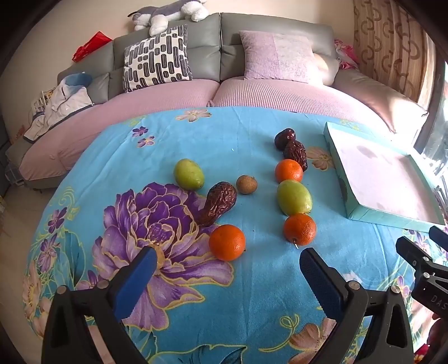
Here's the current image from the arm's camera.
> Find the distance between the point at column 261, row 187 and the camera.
23 centimeters, roughly.
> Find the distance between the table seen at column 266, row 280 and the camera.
15 centimeters, roughly.
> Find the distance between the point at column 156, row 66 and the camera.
62 centimeters, roughly.
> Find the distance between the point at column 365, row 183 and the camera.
22 centimeters, roughly.
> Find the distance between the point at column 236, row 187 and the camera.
22 centimeters, roughly.
